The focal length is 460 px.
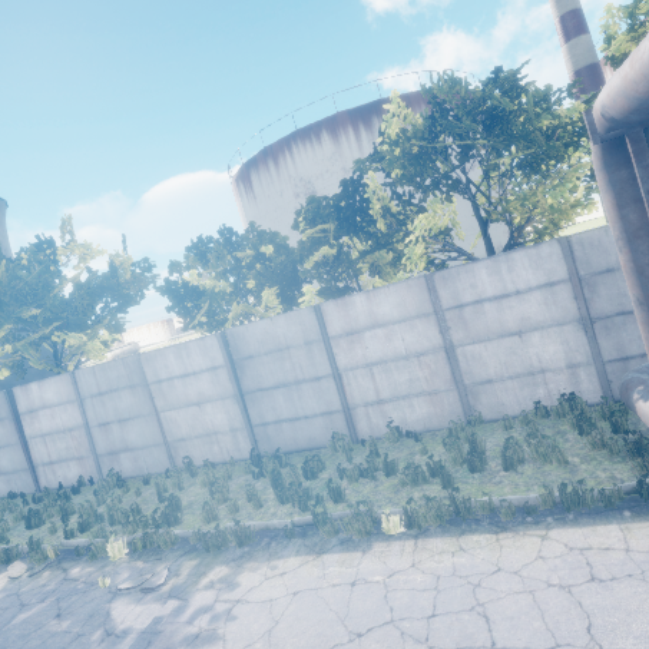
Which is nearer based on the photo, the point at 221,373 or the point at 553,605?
the point at 553,605

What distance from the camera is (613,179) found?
5418 millimetres

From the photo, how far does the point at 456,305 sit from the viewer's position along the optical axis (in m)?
10.9

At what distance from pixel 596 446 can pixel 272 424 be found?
299 inches

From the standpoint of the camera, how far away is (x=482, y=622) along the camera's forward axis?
17.9 feet

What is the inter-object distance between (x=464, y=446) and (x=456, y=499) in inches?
86.4

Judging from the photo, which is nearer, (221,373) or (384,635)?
(384,635)

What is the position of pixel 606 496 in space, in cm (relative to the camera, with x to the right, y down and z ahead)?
(397, 240, 687)

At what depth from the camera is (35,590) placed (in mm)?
8986

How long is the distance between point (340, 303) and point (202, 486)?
19.3 ft

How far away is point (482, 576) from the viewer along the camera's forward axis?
618 centimetres

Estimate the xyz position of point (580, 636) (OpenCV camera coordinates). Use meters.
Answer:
(2.56, 3.11, 4.97)

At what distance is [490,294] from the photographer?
34.9ft

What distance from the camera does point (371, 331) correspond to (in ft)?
38.0

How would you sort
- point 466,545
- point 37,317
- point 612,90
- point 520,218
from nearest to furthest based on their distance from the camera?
1. point 612,90
2. point 466,545
3. point 520,218
4. point 37,317

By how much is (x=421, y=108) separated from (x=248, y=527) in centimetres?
7679

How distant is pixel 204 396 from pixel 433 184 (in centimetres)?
862

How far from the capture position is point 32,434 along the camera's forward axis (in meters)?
15.6

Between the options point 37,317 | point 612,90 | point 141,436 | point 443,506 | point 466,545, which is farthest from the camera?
point 37,317

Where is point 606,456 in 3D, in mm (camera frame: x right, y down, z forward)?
(4792, 2211, 8249)

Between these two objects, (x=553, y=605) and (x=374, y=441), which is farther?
(x=374, y=441)

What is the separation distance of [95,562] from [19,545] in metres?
3.33

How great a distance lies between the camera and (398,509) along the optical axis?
8.07 metres
